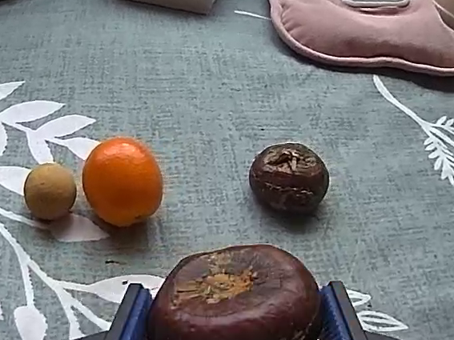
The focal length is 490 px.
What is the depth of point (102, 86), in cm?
29.4
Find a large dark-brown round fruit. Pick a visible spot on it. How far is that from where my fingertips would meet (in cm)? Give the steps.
Where the fingertips would meet: pixel (234, 298), depth ≈ 13.1 cm
Large dark-brown round fruit: pixel (234, 312), depth ≈ 10.0 cm
Ahead = object depth − fingertip depth = 10.0 − 13.1 = -3.1 cm
Right of the fingertips ≈ 0.0 cm
Down from the fingertips ≈ -0.5 cm
Total distance = √(ahead² + right² + down²) = √((-3.1)² + 0.0² + (-0.5)²) = 3.1 cm
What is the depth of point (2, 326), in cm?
17.7
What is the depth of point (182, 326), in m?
0.099
